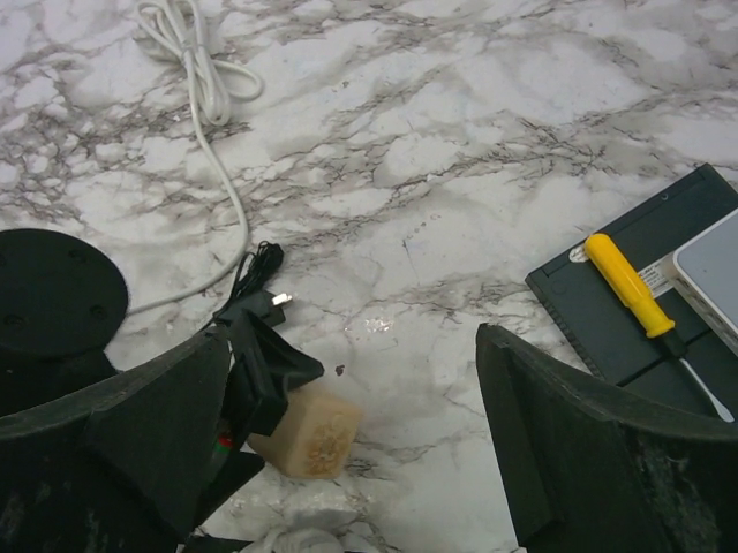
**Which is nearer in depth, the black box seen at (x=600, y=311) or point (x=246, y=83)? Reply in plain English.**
Pretty sure it's the black box seen at (x=600, y=311).

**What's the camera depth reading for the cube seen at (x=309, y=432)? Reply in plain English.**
The depth is 30.6 centimeters.

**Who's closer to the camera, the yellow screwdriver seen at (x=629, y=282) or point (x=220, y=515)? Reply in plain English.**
the yellow screwdriver seen at (x=629, y=282)

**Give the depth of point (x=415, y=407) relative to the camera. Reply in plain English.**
36.5 centimeters, roughly.

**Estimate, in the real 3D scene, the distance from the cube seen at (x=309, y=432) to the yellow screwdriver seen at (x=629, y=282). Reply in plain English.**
I'd say 24.4 centimeters.

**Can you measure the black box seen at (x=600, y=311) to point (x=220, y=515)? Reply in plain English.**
Straight line: 34.6 centimeters.

